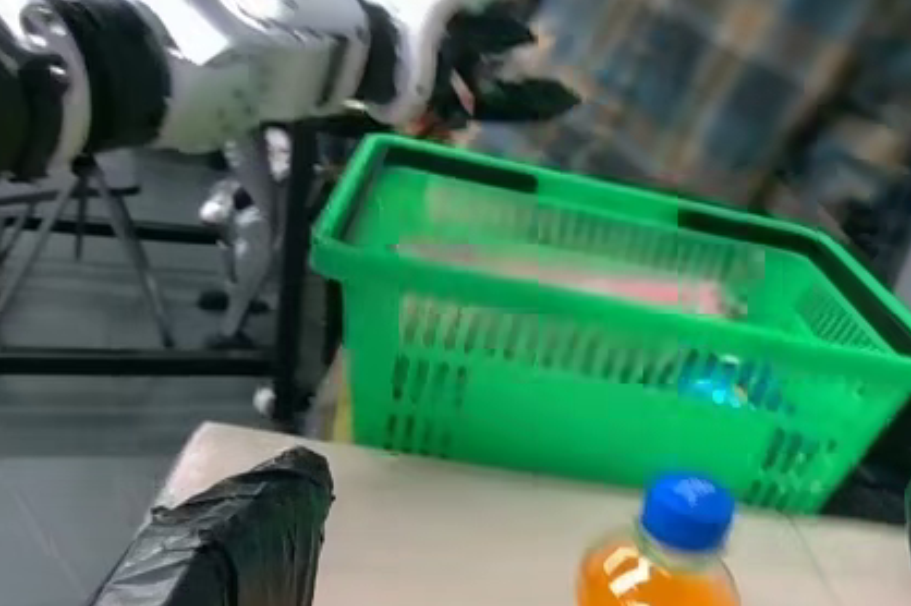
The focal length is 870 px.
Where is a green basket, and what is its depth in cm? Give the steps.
Location: (482, 362)
Endpoints: (342, 282), (902, 403)
Apparent size = sqrt((902 - 342)^2 + (403 - 282)^2) = 573 px
Physical size ≈ 36.1 cm
Depth = focal length * physical size / apparent size = 870 * 36.1 / 573 = 54.8 cm
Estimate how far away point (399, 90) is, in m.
0.469
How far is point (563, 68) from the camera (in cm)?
94.2
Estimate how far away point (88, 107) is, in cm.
32.4
